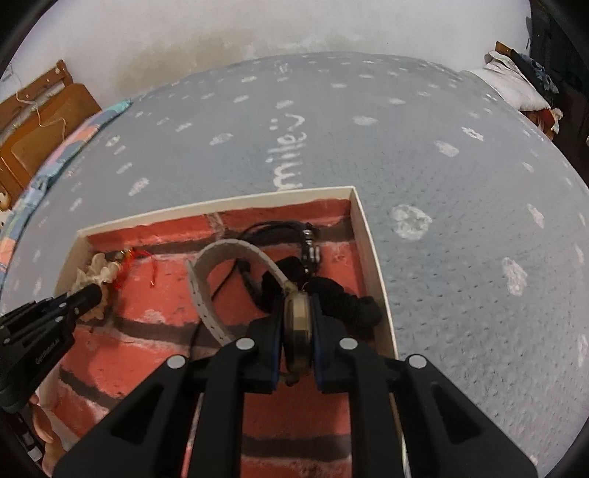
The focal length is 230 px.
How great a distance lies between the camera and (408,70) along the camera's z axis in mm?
553

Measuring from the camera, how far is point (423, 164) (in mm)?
227

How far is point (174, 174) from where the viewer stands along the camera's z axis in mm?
276

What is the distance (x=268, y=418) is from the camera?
107 mm

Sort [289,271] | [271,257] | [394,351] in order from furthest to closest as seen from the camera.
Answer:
[271,257]
[289,271]
[394,351]

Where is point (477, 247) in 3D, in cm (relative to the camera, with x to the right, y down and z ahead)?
(16.4, 0.5, 15.6)

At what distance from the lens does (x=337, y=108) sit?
1.107 feet

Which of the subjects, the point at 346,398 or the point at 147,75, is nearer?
the point at 346,398

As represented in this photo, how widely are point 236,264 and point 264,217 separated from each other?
4.5 cm

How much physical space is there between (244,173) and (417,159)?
20.8 centimetres

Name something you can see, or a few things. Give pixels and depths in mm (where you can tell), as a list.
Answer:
- black scrunchie (346, 301): 114 mm
- wristwatch (298, 324): 87 mm
- white perforated strap (206, 294)

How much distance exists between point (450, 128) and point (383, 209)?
26.4 centimetres

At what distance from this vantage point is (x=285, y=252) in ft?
0.583

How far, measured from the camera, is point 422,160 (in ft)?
0.759

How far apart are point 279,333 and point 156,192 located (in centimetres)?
26.9

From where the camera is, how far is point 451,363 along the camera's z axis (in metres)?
0.108

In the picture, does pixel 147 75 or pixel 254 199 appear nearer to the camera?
pixel 254 199

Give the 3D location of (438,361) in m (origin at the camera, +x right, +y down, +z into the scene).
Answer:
(0.094, 0.079, 0.112)
